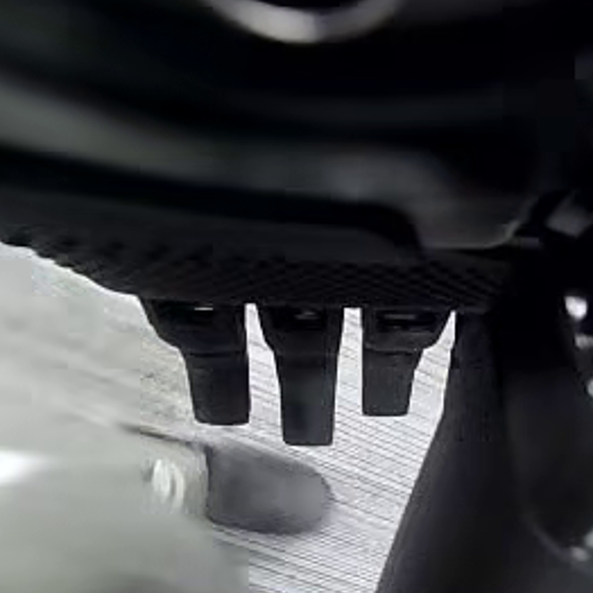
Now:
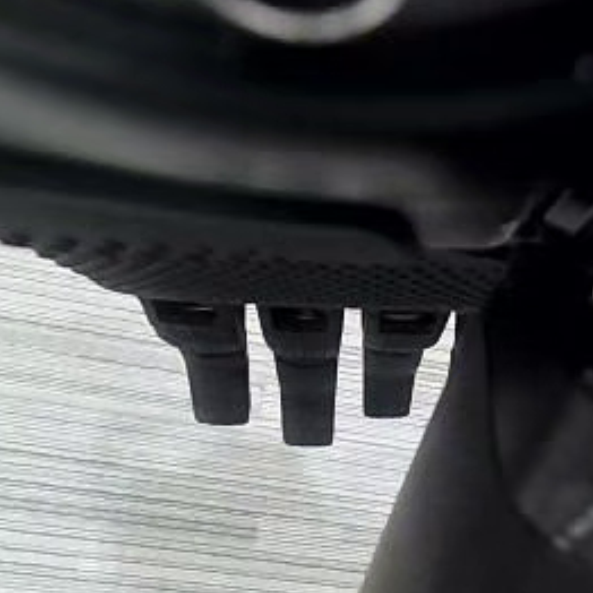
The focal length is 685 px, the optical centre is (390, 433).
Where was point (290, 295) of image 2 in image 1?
on the gripper
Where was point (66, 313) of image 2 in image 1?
out of view
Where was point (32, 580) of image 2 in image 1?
hidden
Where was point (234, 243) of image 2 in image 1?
on the gripper
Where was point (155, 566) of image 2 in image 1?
hidden
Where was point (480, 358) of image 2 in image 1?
on the gripper
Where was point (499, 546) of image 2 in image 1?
on the gripper
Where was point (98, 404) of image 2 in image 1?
hidden
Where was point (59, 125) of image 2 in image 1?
on the gripper
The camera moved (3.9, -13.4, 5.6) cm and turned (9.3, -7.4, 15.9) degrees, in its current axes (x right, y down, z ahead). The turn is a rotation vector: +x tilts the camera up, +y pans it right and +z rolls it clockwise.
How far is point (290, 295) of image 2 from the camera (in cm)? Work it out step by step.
In image 1: it moves with the camera, so can't triangulate
Depth by eye: about 8.4 cm
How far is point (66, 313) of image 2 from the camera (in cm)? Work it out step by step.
In image 1: out of view, so can't triangulate
Depth by eye: about 69.0 cm
